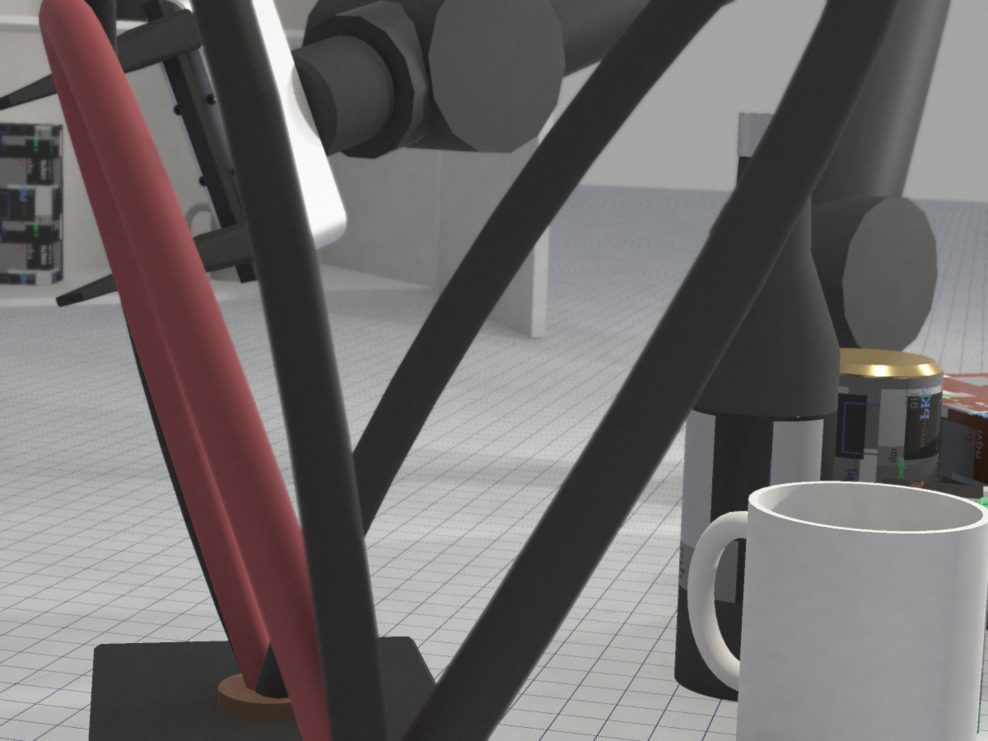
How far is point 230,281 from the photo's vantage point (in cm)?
223.2

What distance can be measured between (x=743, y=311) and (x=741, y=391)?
1.344ft

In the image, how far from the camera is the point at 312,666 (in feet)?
0.972

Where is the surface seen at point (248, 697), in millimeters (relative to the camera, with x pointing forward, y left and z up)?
(504, 67, -89)

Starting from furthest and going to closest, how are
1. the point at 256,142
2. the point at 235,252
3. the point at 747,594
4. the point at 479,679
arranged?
the point at 235,252 > the point at 747,594 > the point at 479,679 > the point at 256,142

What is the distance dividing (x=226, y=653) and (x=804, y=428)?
0.266 metres

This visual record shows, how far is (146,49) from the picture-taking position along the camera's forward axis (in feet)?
2.617

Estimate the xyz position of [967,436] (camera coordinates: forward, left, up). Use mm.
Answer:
(861, -219, -31)

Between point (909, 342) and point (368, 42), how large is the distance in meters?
0.394

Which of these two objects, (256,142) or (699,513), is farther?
(699,513)

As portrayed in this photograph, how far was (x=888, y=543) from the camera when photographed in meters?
0.603

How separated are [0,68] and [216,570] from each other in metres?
1.868

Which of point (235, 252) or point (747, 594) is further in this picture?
point (235, 252)

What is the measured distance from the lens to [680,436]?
4.347ft

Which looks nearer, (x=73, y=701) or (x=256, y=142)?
(x=256, y=142)

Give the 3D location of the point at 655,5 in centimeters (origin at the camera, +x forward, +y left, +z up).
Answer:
(38.1, -3.3, 7.5)

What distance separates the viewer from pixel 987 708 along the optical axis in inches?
29.06

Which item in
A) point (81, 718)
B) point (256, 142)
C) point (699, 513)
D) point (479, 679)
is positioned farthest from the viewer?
point (699, 513)

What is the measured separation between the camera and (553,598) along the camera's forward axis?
30.5cm

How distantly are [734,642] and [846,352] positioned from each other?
0.612 feet

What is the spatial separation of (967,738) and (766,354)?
0.167 meters

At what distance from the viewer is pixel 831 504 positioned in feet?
2.238

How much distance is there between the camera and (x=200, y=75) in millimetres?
833
